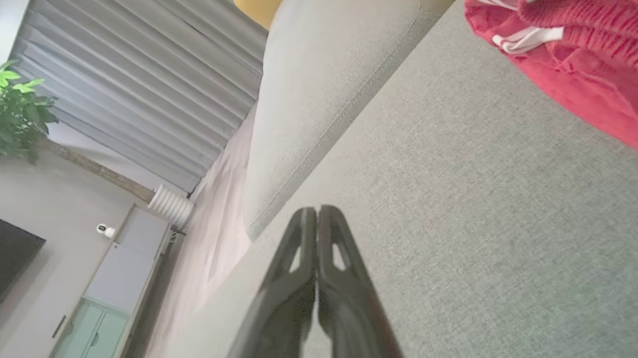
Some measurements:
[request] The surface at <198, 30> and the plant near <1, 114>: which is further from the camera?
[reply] The surface at <198, 30>.
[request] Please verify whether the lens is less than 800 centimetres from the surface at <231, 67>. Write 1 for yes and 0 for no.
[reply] 1
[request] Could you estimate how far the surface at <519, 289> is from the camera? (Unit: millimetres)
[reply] 188 millimetres.
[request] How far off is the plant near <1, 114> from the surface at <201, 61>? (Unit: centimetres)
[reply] 166.4 centimetres.
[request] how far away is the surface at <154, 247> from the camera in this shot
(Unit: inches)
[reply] 121.3 inches.
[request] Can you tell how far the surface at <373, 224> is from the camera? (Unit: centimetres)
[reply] 30.7 centimetres.
